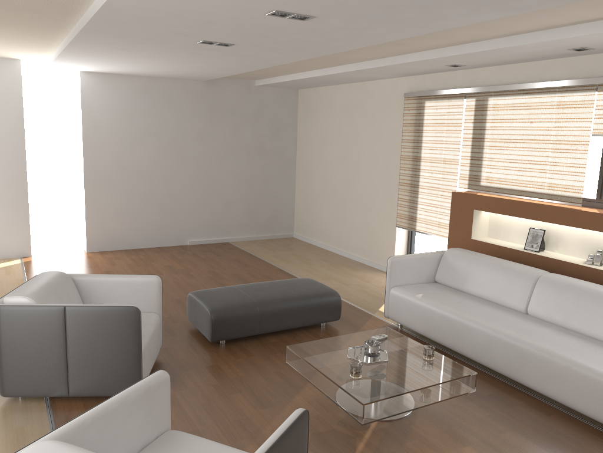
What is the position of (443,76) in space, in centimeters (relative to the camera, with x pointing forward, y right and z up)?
(591, 161, 170)

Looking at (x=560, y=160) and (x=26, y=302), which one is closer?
(x=26, y=302)

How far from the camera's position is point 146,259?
7.22 meters

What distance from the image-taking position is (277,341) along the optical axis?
4501 millimetres

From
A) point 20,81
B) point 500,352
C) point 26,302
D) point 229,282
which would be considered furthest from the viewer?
point 20,81

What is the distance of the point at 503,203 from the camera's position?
17.0ft

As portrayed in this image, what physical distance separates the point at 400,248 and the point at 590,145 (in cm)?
270

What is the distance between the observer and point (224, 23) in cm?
370

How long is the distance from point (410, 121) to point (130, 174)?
13.3 feet

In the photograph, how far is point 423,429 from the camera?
3211 millimetres

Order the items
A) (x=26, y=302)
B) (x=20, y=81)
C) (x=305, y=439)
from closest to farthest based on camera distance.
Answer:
(x=305, y=439), (x=26, y=302), (x=20, y=81)

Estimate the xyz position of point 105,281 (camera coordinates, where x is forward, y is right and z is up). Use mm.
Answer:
(3946, -1479, -412)

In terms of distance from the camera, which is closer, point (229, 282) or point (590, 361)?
point (590, 361)

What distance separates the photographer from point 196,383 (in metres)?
3.70

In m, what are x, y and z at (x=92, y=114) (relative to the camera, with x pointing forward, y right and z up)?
(7.22, -2.90, 1.54)

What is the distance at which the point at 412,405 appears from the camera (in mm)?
3132

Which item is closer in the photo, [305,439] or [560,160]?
[305,439]

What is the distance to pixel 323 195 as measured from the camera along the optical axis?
27.1 feet

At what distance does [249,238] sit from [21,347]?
556cm

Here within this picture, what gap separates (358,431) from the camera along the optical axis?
3161mm

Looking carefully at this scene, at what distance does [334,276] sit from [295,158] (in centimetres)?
293

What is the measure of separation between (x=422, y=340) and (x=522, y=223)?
1701mm

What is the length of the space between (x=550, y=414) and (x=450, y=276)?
176 centimetres
